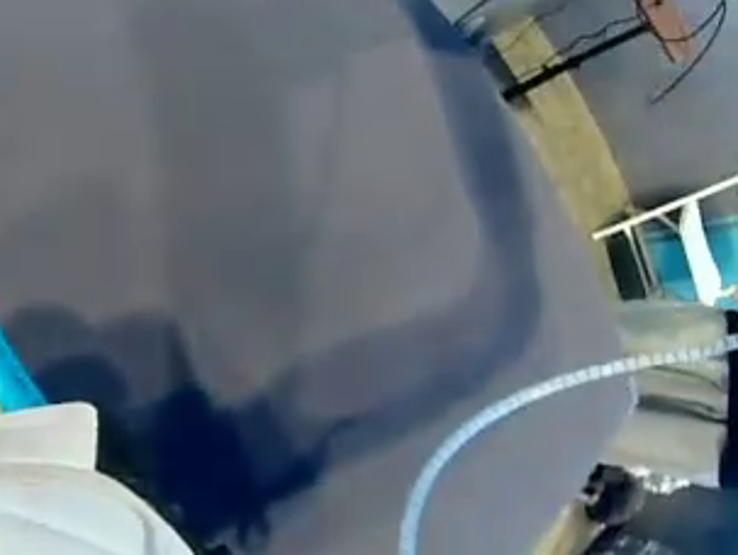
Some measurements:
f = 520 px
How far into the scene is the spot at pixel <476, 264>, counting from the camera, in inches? About 22.2in.
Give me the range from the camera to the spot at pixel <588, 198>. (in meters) About 2.111m.
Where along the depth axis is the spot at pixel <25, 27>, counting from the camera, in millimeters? About 357mm.
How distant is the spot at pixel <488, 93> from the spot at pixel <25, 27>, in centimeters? About 53.5cm.
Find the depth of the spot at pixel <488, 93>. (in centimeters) About 64.3cm.
